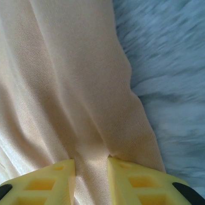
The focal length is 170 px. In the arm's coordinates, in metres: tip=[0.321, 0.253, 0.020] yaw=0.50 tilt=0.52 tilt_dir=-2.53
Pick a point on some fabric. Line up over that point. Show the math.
Fabric: pixel (60, 85)
Spot straight below the gripper: (95, 160)
Offset right in the picture ≈ -0.020 m
Offset up in the picture ≈ 0.043 m
Picture right, in the arm's axes = (cos(yaw), sin(yaw)) = (cos(0.50), sin(0.50)) = (0.878, 0.479)
Picture up, in the arm's axes = (-sin(yaw), cos(yaw)) = (-0.479, 0.878)
Move = offset right × picture right + offset up × picture up = -0.020 × (0.878, 0.479) + 0.043 × (-0.479, 0.878) = (-0.038, 0.028) m
Target = tip + move = (0.321, 0.253) + (-0.038, 0.028) = (0.283, 0.281) m
Distance to move = √((-0.038)² + 0.028²) = 0.047 m
Lined up to begin with (within 0.02 m)? 0.047 ≥ 0.02, so no
